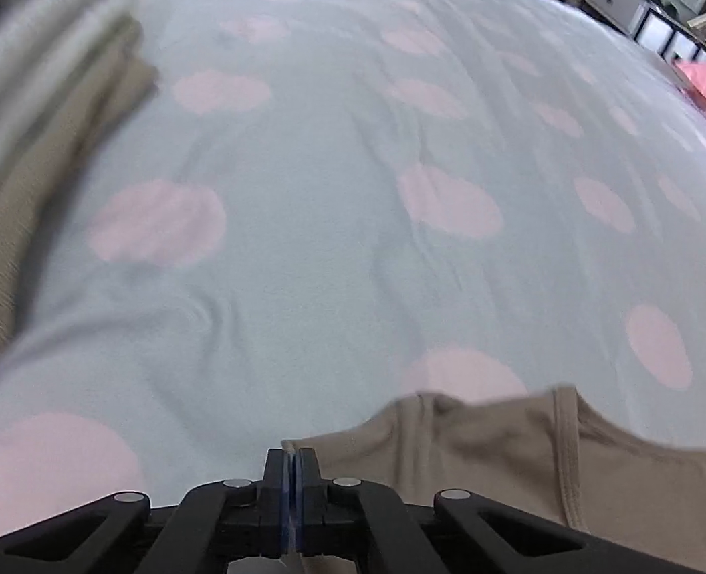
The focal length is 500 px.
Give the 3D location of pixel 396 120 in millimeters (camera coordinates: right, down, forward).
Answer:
(35, -127, 364)

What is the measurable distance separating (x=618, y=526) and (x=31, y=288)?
297mm

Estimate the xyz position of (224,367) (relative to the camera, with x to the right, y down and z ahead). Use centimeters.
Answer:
(-5.2, 3.2, 19.5)

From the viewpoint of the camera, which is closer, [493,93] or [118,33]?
[118,33]

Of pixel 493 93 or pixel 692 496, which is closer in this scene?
pixel 692 496

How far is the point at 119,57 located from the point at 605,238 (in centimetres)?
36.9

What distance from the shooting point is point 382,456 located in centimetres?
17.9

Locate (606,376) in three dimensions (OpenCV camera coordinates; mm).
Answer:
(149, 48, 259)

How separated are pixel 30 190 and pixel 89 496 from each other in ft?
0.422

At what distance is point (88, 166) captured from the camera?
24.8 cm

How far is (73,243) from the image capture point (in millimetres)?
211

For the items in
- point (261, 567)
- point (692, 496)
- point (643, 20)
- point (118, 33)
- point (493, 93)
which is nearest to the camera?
point (261, 567)

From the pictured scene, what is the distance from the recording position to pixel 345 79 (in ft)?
1.280

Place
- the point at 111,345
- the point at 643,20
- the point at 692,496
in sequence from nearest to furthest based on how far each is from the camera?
1. the point at 111,345
2. the point at 692,496
3. the point at 643,20

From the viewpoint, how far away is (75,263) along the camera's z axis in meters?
0.205

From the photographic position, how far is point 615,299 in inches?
12.14

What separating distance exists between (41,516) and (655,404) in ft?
1.052

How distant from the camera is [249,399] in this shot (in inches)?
7.43

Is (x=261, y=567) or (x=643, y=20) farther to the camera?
(x=643, y=20)

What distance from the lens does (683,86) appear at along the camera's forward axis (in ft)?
3.150

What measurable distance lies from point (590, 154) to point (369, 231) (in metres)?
0.314

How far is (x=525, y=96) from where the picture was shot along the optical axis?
49.5cm

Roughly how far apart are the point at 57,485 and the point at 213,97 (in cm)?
27.5
